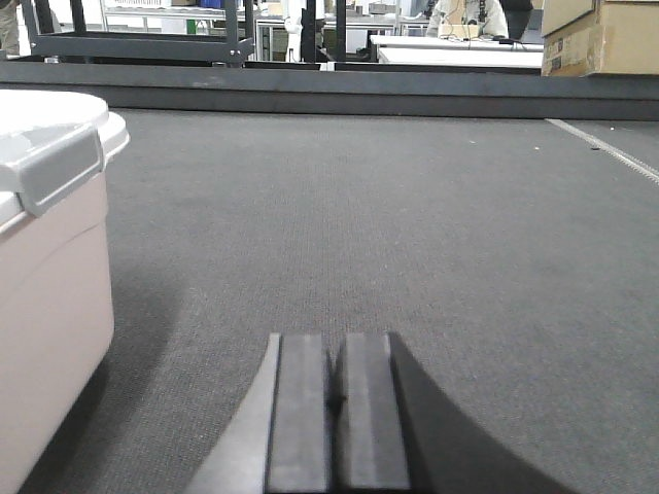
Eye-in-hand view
The distance between the camera and the grey latch at (57,170) comes out to 21.8 cm.
Ranking pixel (569,419) and pixel (28,188) by depth, the farther comes out as pixel (569,419).
In the comparison between pixel (297,449) and pixel (97,478), the closer to the camera is pixel (297,449).
Pixel (495,122) is farther from the camera than pixel (293,198) by 37.4 cm.
The camera sees pixel (648,201) at a depth of 58.9 cm.
